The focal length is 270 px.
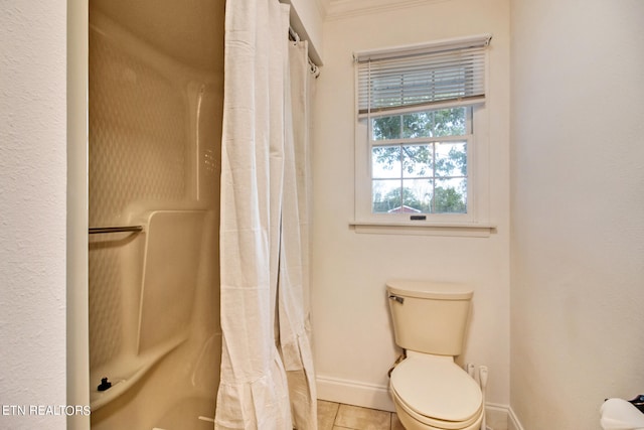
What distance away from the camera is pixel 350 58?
1680 millimetres

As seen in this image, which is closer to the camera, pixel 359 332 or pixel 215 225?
pixel 215 225

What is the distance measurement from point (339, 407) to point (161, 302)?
122 centimetres

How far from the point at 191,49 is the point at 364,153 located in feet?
3.40

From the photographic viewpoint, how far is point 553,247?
41.3 inches

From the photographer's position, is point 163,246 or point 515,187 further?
point 515,187

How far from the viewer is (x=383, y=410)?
5.23 ft

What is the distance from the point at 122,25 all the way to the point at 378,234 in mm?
1489

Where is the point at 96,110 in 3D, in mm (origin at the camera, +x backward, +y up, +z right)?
(-929, 363, -784)

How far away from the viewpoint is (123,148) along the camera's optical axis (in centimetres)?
107

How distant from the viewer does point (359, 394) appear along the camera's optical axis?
1641mm

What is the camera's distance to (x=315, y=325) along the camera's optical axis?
174 cm

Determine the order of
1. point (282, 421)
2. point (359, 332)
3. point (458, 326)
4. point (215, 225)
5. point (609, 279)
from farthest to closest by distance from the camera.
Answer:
point (359, 332) → point (458, 326) → point (215, 225) → point (282, 421) → point (609, 279)

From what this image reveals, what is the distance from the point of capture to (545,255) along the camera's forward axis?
111 cm

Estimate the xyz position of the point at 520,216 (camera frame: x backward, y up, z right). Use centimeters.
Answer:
(-133, 0, 98)

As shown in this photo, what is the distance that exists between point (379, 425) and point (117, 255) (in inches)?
61.5

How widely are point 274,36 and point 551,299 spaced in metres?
1.51

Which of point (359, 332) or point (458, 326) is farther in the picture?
point (359, 332)

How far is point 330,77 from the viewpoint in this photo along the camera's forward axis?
1718 mm

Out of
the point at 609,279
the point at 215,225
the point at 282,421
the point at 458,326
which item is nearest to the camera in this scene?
the point at 609,279

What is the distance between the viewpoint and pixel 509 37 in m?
1.45

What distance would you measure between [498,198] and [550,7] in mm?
844

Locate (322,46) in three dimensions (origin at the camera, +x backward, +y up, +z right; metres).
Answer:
(-1.71, 1.07, 0.00)
